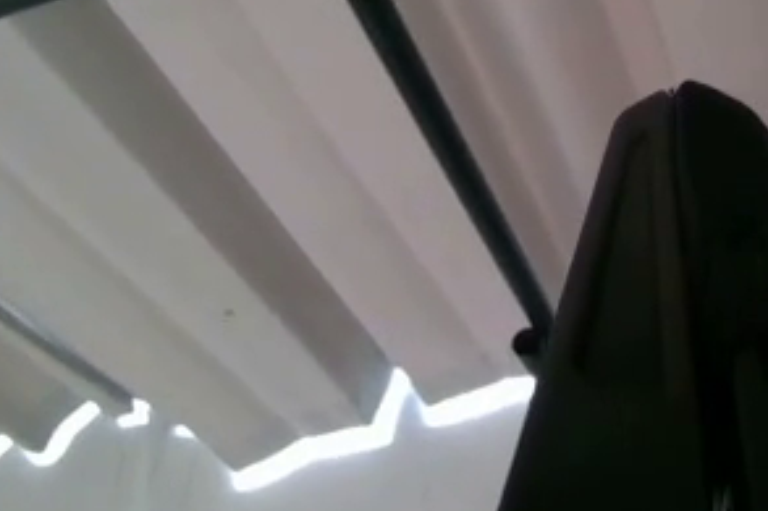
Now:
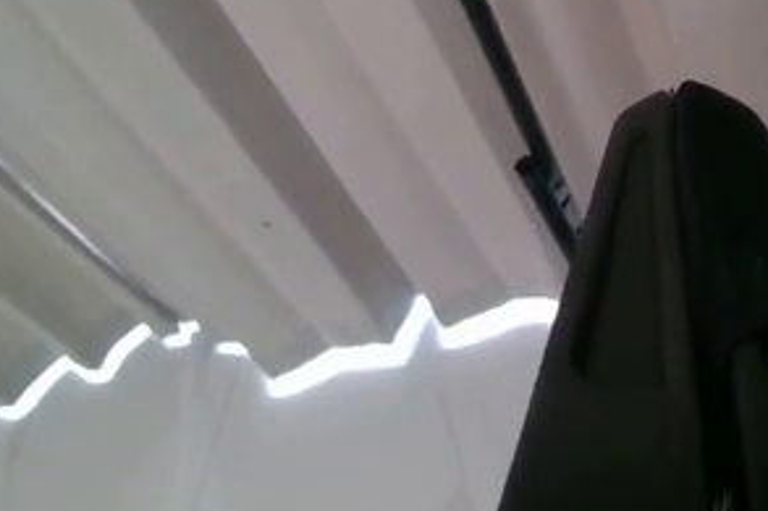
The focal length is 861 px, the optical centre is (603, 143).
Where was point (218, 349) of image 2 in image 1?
[176, 433]
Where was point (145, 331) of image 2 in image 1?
[93, 410]
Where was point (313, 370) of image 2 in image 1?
[281, 462]
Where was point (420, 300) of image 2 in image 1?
[399, 374]
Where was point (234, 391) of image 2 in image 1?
[195, 481]
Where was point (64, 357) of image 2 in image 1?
[3, 436]
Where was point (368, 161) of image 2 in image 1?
[339, 249]
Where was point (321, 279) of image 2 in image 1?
[288, 368]
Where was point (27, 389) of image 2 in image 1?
out of view
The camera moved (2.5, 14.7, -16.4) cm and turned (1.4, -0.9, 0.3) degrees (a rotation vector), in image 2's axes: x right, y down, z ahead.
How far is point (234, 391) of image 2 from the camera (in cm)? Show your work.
Match in image 1: (195, 481)
Lens distortion: small
Corrected for the turn = (195, 481) rotated by (-1.4, 0.9, -0.3) degrees = (209, 505)
Parallax in y = 505 − 391 = 114 px
Pixels from centre = 505 − 143 = 362 px
Depth = (focal length × move down − pixels from centre × move ahead) / parallax = (861 × 14.7 − 362 × (-16.4)) / 114 = (12656.7 − (-5936.8)) / 114 = 18593.5 / 114 = 163.1 cm
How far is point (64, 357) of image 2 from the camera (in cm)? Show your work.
Match in image 1: (3, 436)
Lens distortion: too large to triangulate
Depth ≈ 176.2 cm
